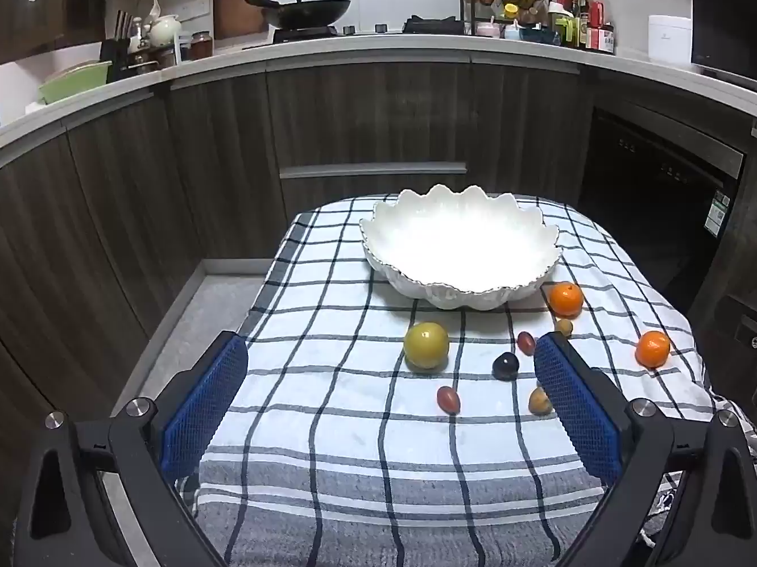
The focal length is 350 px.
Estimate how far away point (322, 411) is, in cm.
30.2
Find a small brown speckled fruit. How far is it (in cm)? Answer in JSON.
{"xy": [538, 403], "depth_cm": 28.1}
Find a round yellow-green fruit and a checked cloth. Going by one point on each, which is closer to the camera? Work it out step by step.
Round yellow-green fruit: pixel (427, 339), depth ≈ 33.3 cm
Checked cloth: pixel (336, 472), depth ≈ 24.4 cm
Comparison: 24.4 < 33.3
Closer to the camera: checked cloth
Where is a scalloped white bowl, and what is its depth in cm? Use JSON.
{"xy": [468, 249], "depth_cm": 54.0}
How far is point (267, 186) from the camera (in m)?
1.08
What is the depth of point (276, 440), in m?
0.27
